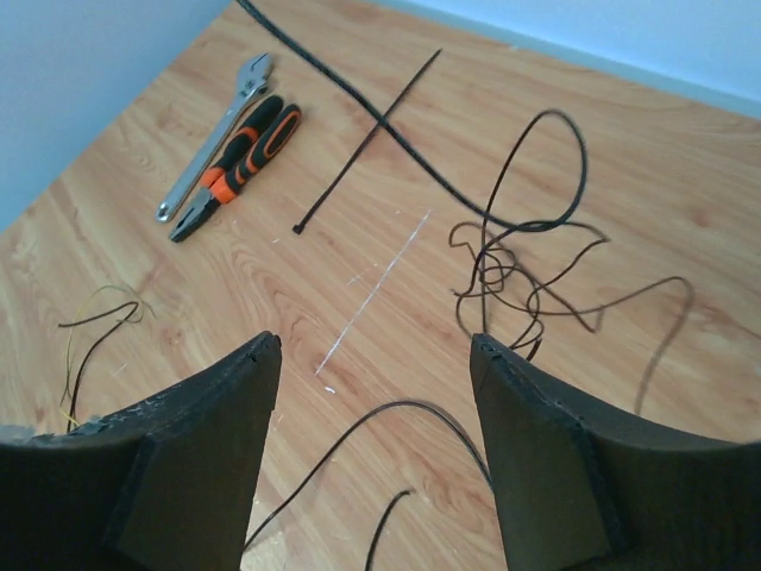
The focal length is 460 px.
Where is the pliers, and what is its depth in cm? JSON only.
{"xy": [265, 131], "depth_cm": 49.3}
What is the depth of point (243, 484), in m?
0.109
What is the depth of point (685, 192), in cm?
32.3
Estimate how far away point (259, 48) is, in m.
0.615
